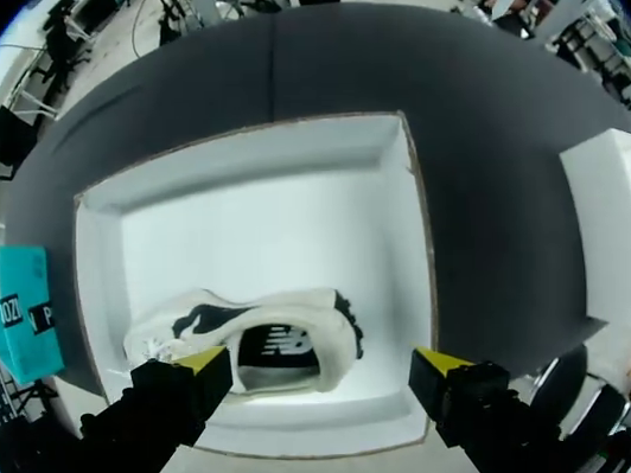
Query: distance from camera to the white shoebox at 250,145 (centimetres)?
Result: 20.5
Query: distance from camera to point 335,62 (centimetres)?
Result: 30.1
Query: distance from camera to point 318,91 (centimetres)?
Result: 29.6
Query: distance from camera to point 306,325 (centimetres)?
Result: 18.4
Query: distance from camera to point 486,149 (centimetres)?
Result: 27.4
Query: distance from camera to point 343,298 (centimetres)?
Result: 26.6
